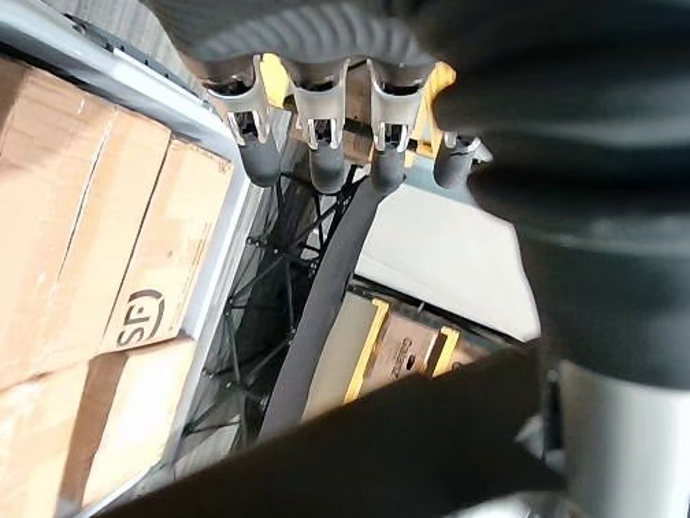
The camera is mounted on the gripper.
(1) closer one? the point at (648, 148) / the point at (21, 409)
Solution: The point at (648, 148).
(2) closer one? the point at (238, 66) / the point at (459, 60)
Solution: The point at (459, 60).
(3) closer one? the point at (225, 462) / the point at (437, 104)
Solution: The point at (437, 104).
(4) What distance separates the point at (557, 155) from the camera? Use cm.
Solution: 5.3 centimeters.
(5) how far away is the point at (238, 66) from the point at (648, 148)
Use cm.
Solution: 9.4 centimeters.
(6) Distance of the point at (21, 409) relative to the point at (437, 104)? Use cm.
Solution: 48.7 centimeters.
